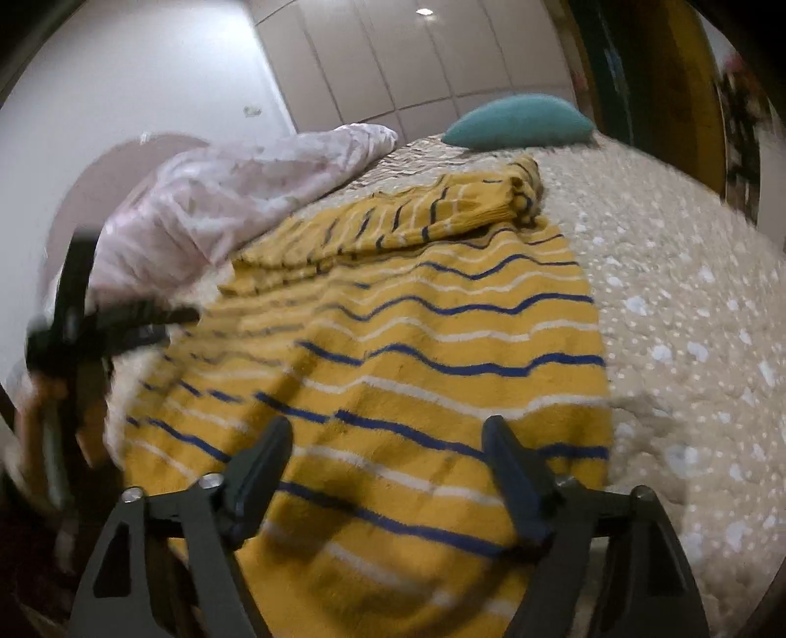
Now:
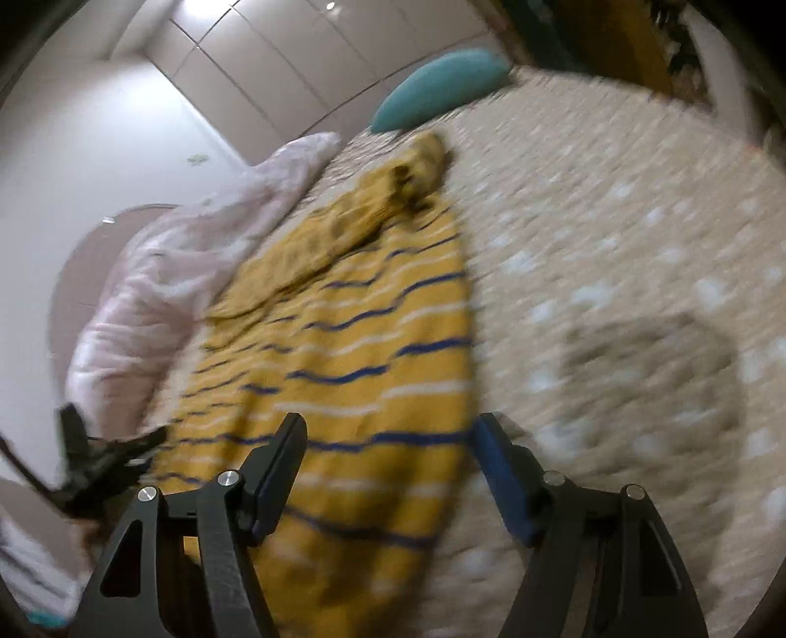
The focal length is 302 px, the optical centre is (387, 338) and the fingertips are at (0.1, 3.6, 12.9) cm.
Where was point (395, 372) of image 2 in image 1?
[543, 378]
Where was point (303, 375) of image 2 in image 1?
[411, 351]
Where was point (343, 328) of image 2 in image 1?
[449, 313]
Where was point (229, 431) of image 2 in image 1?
[269, 392]
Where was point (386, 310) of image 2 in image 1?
[510, 310]
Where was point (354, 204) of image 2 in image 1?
[458, 195]
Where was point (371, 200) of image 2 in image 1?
[478, 198]
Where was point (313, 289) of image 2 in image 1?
[391, 263]
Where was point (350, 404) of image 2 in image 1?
[470, 402]
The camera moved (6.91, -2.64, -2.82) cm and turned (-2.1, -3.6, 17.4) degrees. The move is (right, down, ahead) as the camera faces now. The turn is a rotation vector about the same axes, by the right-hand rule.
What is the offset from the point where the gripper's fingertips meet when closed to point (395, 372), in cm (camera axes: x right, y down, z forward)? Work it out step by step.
Match in image 1: (543, 378)
Lens distortion: too large to triangulate
Estimated depth ≈ 13.7 cm
Right of the camera = (x - centre x) × depth / focal length = (395 - 387) × 13.7 / 302 = 0.4 cm
Down from the camera = (y - centre y) × depth / focal length = (372 - 338) × 13.7 / 302 = 1.5 cm
From the fingertips = (right, down, depth) - fingertips = (0.4, 1.5, 13.7) - (0.1, 3.6, 12.9) = (0.3, -2.1, 0.8) cm
If I closed now, would that point be between the fingertips? no
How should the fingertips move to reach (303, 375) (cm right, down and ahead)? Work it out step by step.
Match in image 1: (411, 351)
Lens distortion: small
Without the rotation = (411, 351) rotated by (2.1, 3.6, -17.4) degrees = (431, 329)
Disparity in x = 431 - 303 = 128 px
Pixels from centre = 431 - 387 = 44 px
Depth = (focal length × move right - pixels from centre × move ahead) / disparity = (302 × 6.91 - 44 × (-2.82)) / 128 = (2086.82 - (-124.08)) / 128 = 2210.9 / 128 = 17.3 cm
Right of the camera ≈ -5.0 cm
Down from the camera ≈ 2.2 cm
From the fingertips = (right, down, depth) - fingertips = (-5.0, 2.2, 17.3) - (0.1, 3.6, 12.9) = (-5.1, -1.4, 4.4) cm
If I closed now, would that point be between the fingertips? no
